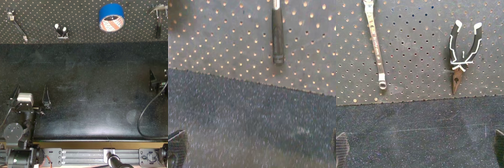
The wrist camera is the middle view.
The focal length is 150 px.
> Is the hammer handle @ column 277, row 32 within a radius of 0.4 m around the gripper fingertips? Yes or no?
Yes
